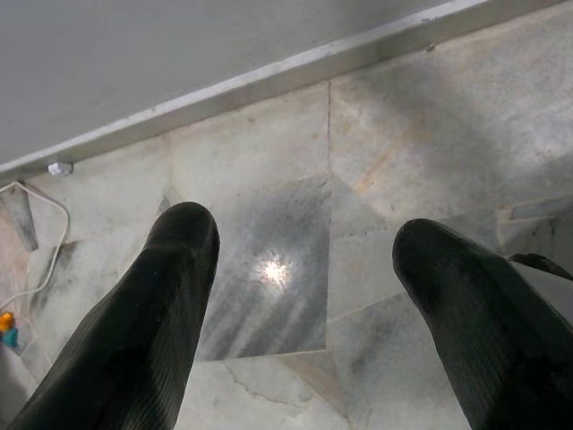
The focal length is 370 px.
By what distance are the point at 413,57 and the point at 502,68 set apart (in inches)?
5.52

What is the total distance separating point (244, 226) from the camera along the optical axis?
2.390ft

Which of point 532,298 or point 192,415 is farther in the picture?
point 192,415

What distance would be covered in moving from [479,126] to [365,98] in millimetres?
193

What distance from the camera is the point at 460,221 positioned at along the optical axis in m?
0.600

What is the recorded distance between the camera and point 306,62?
60.2 centimetres

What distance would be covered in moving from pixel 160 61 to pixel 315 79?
267mm

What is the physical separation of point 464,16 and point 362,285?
45.6 centimetres

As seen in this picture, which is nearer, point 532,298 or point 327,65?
point 532,298

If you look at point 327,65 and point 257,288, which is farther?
point 257,288

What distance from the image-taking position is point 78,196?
880mm

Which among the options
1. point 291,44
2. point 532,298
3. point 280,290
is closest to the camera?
point 532,298

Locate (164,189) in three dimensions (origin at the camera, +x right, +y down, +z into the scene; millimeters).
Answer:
(-268, -60, 793)

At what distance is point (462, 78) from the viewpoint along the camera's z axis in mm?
599

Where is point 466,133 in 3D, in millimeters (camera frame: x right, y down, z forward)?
(292, -138, 598)

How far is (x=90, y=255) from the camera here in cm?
86.9

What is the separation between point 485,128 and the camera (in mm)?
589

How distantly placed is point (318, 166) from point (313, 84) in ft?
0.497

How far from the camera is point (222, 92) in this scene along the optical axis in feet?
2.151

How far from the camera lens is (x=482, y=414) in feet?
0.222

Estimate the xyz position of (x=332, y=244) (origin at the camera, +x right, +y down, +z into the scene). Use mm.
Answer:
(81, 49, 670)

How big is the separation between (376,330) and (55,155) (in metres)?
0.774

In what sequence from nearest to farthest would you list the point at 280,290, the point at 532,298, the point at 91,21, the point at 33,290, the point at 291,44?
the point at 532,298 → the point at 91,21 → the point at 291,44 → the point at 280,290 → the point at 33,290
